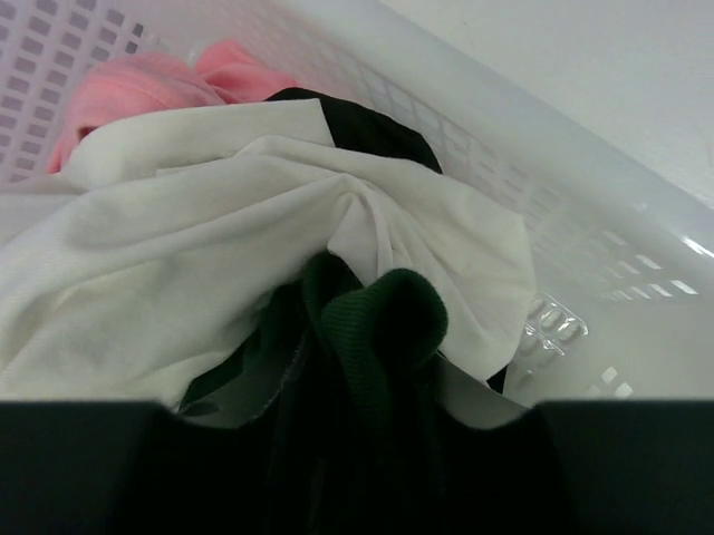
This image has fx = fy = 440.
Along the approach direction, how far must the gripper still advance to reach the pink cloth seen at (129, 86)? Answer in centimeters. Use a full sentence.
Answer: Ignoring sideways offset, the pink cloth seen at (129, 86) is ahead of the fingertips along the gripper's pointing direction by 7 cm.
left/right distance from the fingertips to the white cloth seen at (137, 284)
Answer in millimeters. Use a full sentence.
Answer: For the fingers to line up with the white cloth seen at (137, 284), the hand should shift 58 mm to the left.
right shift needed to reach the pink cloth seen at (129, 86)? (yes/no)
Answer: no
